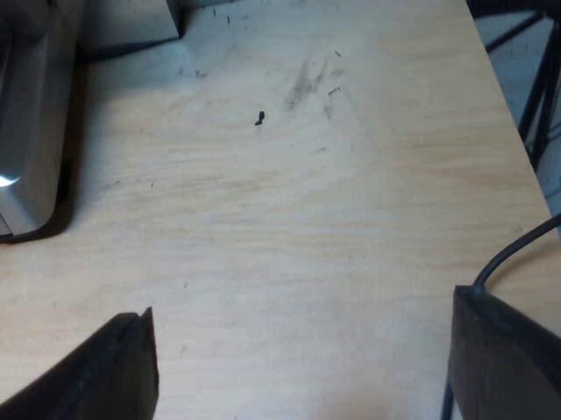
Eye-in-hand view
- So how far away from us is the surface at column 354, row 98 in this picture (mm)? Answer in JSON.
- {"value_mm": 372}
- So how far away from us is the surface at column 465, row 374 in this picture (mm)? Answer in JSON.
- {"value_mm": 103}
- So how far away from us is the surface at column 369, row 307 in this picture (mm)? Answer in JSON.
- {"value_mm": 289}
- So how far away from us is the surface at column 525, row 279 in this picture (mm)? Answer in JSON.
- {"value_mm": 286}
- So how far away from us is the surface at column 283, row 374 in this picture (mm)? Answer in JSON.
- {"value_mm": 277}
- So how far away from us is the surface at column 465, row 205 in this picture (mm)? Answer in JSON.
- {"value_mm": 315}
